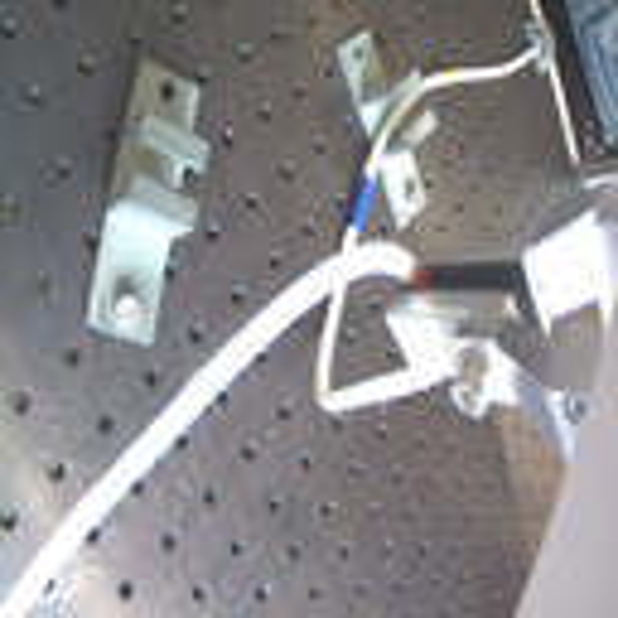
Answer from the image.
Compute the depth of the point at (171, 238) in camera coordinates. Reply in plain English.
It's about 204 millimeters away.

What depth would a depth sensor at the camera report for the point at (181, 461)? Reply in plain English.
Around 209 millimeters.

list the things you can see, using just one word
brackets

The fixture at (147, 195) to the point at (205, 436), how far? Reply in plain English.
Somewhere around 85 millimeters.

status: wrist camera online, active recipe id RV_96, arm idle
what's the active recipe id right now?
the active recipe id is RV_96.

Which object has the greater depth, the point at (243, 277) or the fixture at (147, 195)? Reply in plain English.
The point at (243, 277) is more distant.

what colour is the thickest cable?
white

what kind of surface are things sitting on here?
they're on a dark metal surface with a grid of small holes.

